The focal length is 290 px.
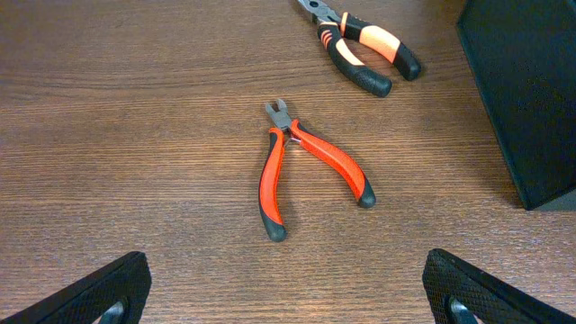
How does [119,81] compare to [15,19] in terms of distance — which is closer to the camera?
[119,81]

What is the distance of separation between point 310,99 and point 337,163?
6.9cm

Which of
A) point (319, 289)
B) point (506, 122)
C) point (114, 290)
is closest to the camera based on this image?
point (114, 290)

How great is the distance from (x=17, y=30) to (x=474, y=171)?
46.3cm

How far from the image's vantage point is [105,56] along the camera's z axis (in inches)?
11.24

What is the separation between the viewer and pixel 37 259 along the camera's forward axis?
19.3 cm

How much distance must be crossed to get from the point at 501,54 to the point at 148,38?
1.013ft

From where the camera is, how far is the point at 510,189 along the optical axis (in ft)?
0.630

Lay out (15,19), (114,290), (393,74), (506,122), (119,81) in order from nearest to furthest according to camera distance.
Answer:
(114,290) < (506,122) < (393,74) < (119,81) < (15,19)

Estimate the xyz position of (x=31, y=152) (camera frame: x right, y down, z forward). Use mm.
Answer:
(-210, -8, 235)

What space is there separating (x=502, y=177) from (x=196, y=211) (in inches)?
8.26

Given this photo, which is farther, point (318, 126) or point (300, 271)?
point (318, 126)

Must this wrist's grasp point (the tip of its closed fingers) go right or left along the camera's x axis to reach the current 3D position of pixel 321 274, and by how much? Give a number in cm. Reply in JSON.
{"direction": "right", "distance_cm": 2.1}

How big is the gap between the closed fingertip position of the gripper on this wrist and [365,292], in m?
0.097

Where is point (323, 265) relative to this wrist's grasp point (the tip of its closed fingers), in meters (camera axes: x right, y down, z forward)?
(0.022, 0.029, 0.083)

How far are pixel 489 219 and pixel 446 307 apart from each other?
130 millimetres

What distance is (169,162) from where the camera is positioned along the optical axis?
0.727 feet

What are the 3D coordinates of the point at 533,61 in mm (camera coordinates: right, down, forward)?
(146, -61, 173)

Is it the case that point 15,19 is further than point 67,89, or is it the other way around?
point 15,19

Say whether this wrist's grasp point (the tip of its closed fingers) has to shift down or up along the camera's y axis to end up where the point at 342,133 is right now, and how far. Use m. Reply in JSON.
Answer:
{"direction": "up", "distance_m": 0.056}

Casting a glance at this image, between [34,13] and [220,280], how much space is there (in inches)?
14.80

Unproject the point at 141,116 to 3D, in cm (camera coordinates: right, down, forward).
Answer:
(-12.4, -3.9, 24.5)

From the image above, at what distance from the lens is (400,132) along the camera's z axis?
21.9 cm

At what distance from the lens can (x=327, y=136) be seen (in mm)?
223

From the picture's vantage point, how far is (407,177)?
20.1cm

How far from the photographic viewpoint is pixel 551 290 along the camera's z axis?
0.163 metres

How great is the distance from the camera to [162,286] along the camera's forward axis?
0.588 ft
